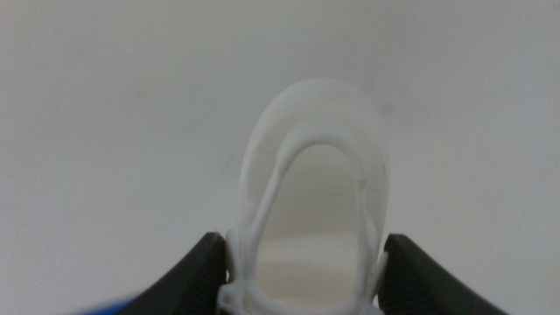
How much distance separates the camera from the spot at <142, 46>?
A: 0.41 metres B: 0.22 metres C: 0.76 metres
B: 0.22 metres
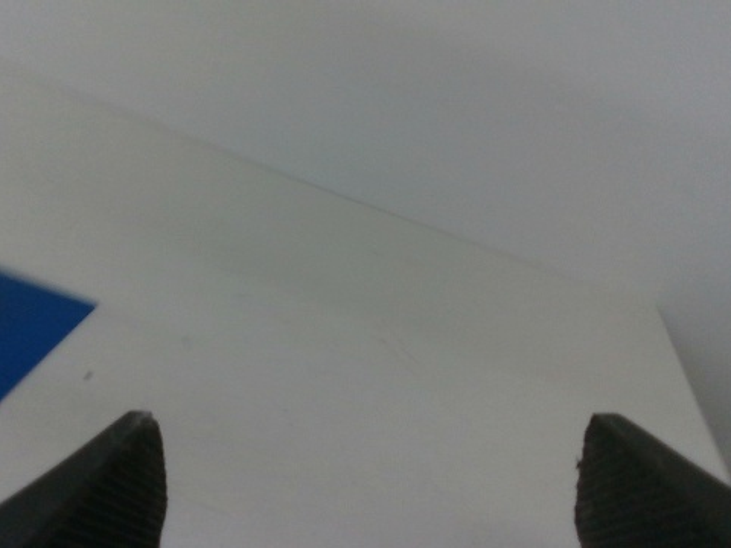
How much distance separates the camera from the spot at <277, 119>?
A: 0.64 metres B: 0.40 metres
A: 0.64 metres
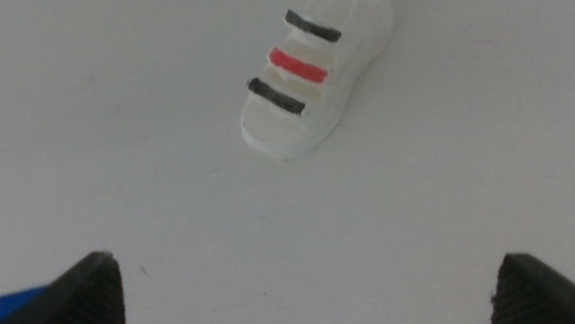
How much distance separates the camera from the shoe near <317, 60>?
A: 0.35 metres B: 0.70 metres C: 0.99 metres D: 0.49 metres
A: 0.35 metres
